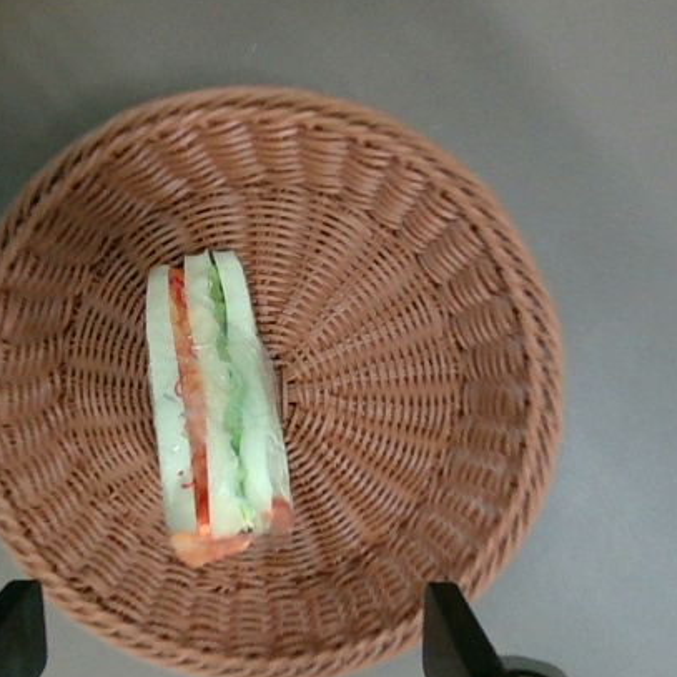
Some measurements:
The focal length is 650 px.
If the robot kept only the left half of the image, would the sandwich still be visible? yes
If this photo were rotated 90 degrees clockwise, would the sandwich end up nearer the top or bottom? top
